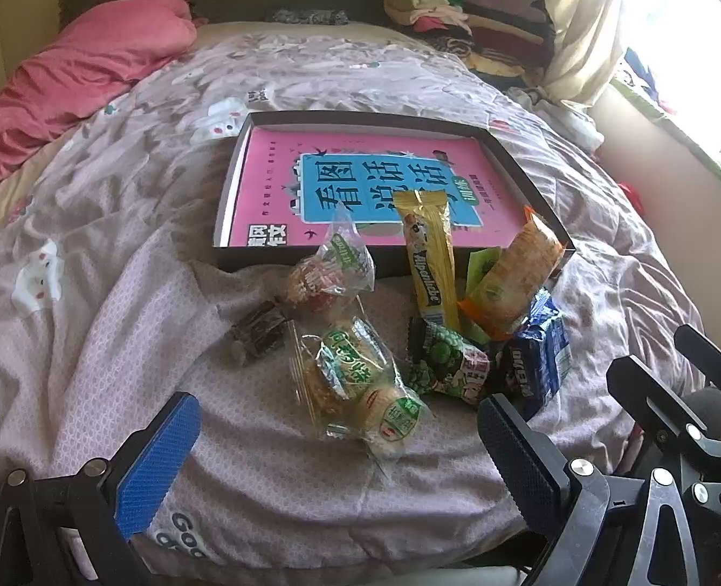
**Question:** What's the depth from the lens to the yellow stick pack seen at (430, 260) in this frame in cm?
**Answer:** roughly 21.0cm

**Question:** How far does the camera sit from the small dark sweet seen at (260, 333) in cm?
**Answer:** roughly 18.8cm

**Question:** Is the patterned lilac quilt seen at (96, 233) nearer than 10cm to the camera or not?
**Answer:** no

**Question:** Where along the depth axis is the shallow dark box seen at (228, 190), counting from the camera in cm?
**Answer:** roughly 25.1cm

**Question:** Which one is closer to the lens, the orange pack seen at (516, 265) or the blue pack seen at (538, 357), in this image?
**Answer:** the blue pack

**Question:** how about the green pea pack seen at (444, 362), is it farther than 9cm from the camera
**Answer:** yes

